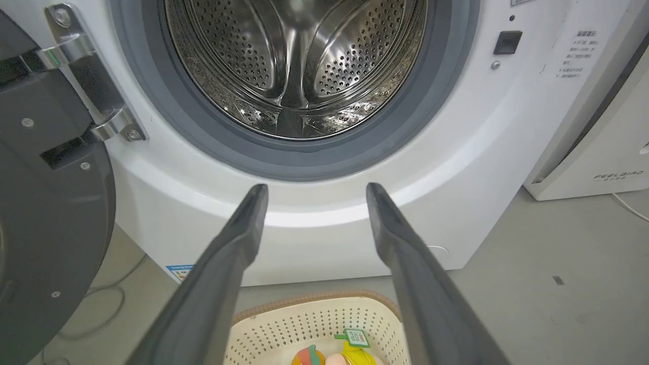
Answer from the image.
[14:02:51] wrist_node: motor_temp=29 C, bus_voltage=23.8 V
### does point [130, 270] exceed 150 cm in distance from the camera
no

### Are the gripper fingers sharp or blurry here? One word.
Blurry

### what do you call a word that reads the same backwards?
A palindrome

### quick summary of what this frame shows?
Two gripper fingers point toward an open white front-loading washer, with a cream perforated basket holding a few colourful items on the floor in front of it.

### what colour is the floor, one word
Grey

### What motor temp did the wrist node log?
The wrist node logged a motor temp of 29 C.

